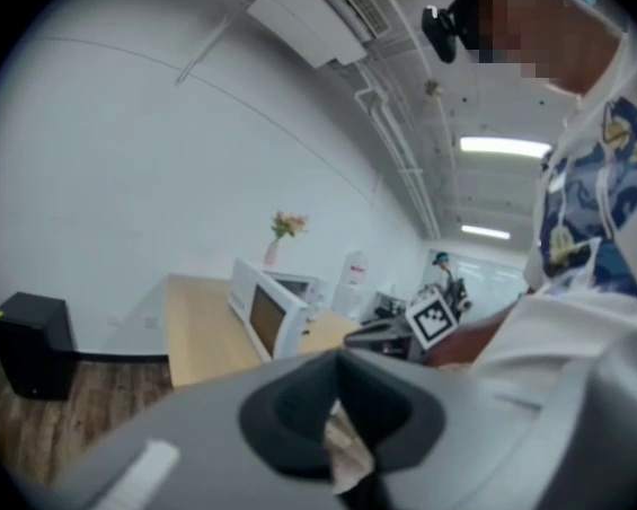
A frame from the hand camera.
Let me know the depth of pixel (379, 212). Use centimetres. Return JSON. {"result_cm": 275.9}
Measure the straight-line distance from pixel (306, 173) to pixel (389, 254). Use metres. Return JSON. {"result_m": 2.449}
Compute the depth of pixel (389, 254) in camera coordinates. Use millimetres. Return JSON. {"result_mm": 3314}
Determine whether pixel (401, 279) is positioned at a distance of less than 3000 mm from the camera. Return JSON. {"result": false}
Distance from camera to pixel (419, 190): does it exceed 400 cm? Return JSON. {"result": false}
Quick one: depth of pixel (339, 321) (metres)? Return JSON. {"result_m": 1.024}
